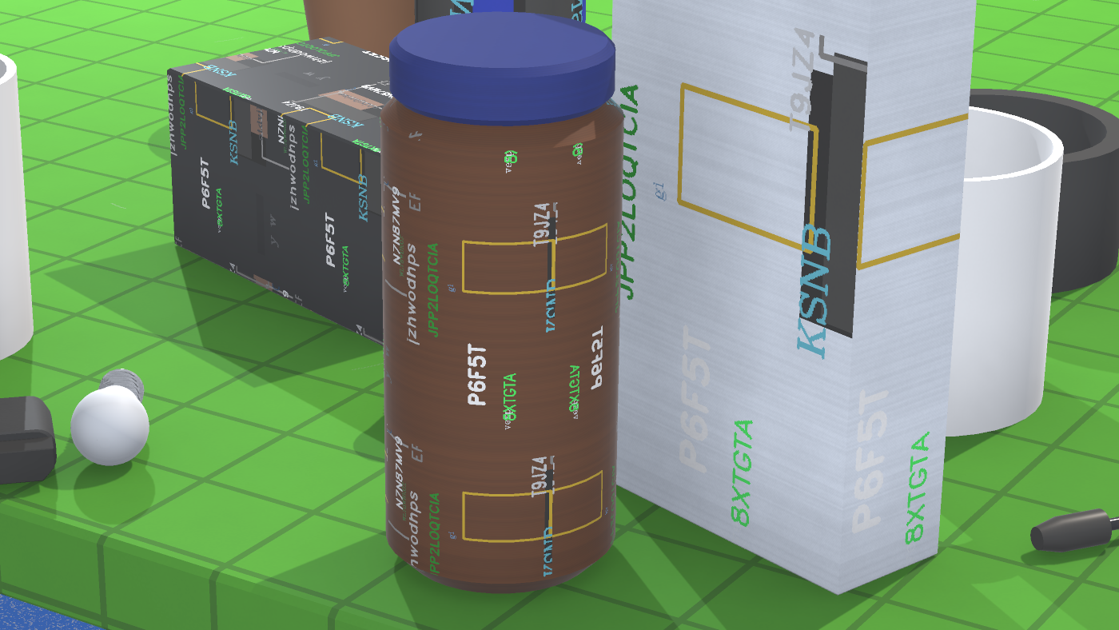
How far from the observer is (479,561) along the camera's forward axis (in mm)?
699

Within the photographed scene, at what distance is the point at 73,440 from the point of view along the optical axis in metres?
0.778

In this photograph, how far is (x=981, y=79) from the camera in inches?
46.20

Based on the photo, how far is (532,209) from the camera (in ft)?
2.178

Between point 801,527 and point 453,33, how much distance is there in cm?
16.3

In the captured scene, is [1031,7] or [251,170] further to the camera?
[1031,7]

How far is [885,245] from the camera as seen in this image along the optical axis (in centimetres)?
68.0

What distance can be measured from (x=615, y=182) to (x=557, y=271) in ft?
0.094

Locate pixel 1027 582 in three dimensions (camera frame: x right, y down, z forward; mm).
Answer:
(127, 73, 718)

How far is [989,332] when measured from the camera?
31.47 inches

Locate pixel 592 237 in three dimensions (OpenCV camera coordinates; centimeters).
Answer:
(0.8, -2.0, 67.7)

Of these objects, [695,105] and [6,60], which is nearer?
[695,105]

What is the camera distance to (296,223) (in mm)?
894

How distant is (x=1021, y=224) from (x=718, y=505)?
0.441 feet

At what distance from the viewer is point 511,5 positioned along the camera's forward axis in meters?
0.988

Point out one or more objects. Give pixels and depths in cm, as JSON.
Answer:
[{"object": "jar", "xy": [501, 298], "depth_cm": 67.1}]

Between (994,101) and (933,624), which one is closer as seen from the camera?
(933,624)

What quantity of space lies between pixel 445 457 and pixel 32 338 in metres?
0.236
